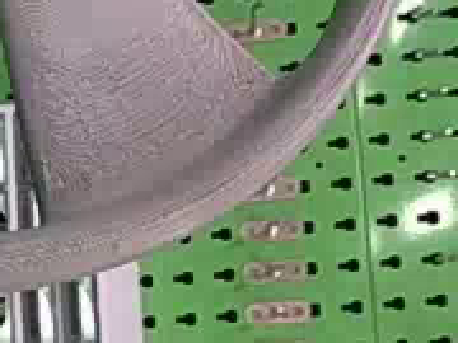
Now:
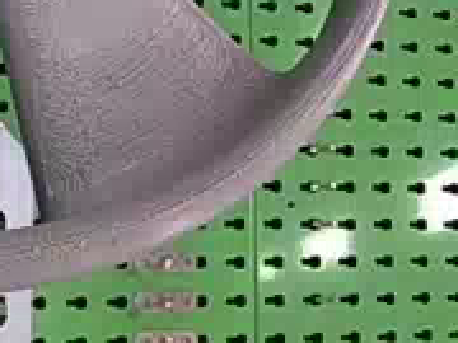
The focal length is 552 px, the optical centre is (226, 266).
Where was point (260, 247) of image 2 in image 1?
[371, 206]
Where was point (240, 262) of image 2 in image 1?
[350, 224]
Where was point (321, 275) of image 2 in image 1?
[441, 232]
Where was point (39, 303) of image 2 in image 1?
[146, 281]
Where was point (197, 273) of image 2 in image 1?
[304, 239]
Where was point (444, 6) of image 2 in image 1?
out of view
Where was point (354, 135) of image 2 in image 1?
out of view
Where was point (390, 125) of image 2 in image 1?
out of view
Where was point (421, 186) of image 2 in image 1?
out of view
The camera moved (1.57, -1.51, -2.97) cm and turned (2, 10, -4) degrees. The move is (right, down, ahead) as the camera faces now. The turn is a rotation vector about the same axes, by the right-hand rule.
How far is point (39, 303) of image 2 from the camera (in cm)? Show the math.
Same point in image 1: (146, 281)
Lens distortion: small
Corrected for the turn = (146, 281) rotated by (-2, -10, 4) degrees = (42, 292)
Shift in y = 292 − 303 = -11 px
Pixels from centre = 292 − 266 = 26 px
Depth = (focal length × move down − pixels from centre × move ahead) / shift = (552 × (-1.51) − 26 × (-2.97)) / (-11) = (-833.52 − (-77.22)) / (-11) = -756.3 / (-11) = 68.8 cm
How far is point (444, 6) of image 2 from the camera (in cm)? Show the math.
Same point in image 1: out of view, so can't triangulate
Depth ≈ 76.0 cm
